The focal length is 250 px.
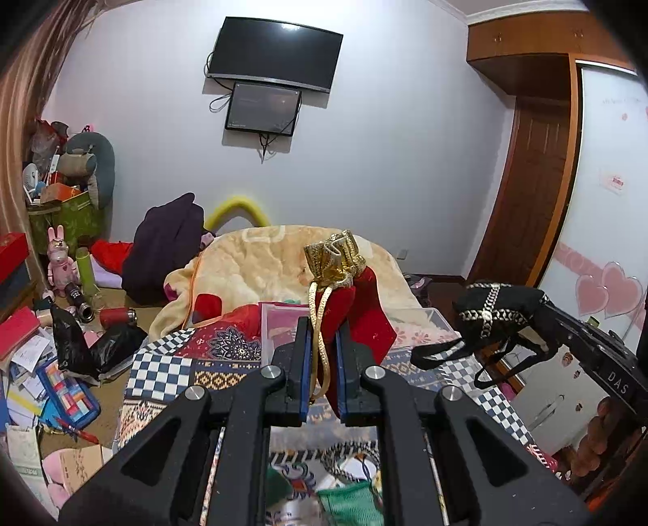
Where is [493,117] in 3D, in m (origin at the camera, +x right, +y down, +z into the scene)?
(1.546, -1.313, 1.602)

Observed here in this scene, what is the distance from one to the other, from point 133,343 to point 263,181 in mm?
1197

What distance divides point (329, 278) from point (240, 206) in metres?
1.477

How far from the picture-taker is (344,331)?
0.340 ft

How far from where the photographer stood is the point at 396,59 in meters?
1.239

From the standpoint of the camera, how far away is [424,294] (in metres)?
1.700

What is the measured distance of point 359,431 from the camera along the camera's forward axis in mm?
196

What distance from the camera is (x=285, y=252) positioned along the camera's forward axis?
80.1 cm

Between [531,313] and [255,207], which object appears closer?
[531,313]

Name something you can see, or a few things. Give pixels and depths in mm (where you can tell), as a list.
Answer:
- wooden wardrobe (539, 194)
- beige fleece blanket (259, 263): 752 mm
- red velvet pouch (357, 308)
- clear plastic box (280, 324)
- checked patterned cover (170, 364): 253 mm

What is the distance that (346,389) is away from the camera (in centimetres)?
7.2

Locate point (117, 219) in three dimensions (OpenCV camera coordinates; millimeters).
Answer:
(-1392, -284, 1227)

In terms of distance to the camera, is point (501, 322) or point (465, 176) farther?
point (465, 176)

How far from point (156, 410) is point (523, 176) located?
100.14 inches

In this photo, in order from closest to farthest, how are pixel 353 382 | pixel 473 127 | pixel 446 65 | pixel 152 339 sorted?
1. pixel 353 382
2. pixel 152 339
3. pixel 446 65
4. pixel 473 127

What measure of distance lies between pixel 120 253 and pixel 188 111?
0.929 metres

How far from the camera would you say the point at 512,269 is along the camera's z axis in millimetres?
1716

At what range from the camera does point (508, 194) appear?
1764mm
